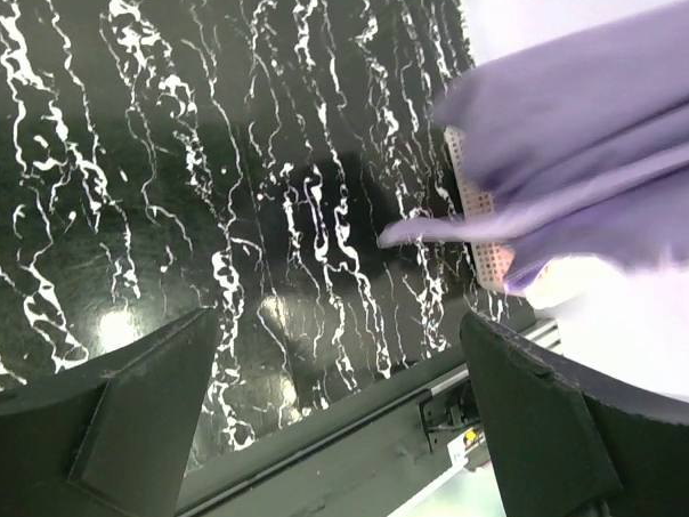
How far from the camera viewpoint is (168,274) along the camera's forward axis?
433 millimetres

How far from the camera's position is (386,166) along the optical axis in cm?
63.8

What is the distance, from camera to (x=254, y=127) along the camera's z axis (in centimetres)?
51.6

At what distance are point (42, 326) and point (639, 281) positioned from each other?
847 mm

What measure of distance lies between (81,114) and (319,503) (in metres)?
0.470

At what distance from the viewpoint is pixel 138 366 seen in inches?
3.69

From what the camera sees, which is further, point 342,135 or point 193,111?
point 342,135

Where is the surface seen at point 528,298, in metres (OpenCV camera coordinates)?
(0.264, 0.057, 0.634)

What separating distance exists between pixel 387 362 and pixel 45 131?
452 millimetres

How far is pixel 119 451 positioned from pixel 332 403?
465mm

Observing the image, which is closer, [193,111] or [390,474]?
[193,111]

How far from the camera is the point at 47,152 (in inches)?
15.15

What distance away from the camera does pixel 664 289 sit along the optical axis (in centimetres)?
72.4

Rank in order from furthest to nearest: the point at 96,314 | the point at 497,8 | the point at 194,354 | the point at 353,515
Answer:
1. the point at 497,8
2. the point at 353,515
3. the point at 96,314
4. the point at 194,354

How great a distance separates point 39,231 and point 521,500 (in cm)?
41.2

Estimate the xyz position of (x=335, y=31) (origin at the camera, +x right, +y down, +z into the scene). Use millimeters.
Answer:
(-12, -315, 617)

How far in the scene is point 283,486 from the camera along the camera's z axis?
47.4 cm

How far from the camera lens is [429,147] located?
704 millimetres

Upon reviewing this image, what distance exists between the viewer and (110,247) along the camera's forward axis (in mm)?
405

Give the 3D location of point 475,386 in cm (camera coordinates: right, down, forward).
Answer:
(4.1, 4.0, 14.0)

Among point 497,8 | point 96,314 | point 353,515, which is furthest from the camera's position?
point 497,8

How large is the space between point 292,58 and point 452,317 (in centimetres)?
43.1

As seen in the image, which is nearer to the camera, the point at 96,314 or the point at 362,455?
the point at 96,314
